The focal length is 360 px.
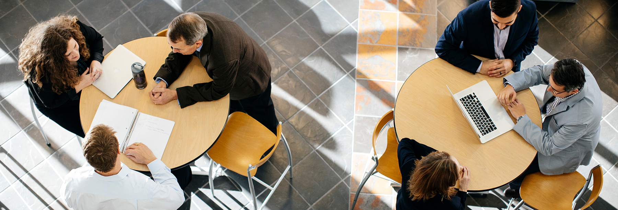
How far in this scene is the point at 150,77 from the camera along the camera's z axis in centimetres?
258

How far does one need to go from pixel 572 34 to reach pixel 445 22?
1.34 meters

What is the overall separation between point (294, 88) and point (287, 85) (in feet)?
0.25

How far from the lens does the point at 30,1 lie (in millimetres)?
3986

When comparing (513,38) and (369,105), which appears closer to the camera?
(513,38)

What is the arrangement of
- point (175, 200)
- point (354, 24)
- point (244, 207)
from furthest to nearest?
point (354, 24) > point (244, 207) > point (175, 200)

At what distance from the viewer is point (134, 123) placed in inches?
94.7

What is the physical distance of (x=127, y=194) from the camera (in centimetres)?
209

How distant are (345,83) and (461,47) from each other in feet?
4.03

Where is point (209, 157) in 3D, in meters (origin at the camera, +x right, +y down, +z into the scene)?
(-0.94, 0.50, 3.42)

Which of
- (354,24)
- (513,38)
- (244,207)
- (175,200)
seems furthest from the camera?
(354,24)

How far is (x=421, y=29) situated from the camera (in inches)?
157

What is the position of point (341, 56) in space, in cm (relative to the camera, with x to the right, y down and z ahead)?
(34, -51, 384)

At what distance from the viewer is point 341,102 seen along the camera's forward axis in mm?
3650

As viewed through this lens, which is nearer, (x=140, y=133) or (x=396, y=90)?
(x=140, y=133)

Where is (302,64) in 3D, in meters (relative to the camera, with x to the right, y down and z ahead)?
(-0.07, -0.43, 3.80)

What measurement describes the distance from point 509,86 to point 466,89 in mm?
288

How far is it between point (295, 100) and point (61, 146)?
226cm

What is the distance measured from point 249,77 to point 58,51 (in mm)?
1265

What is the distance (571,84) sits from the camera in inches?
89.4

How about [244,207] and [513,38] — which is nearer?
[513,38]

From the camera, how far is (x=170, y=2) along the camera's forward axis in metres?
4.07

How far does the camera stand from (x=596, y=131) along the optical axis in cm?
245
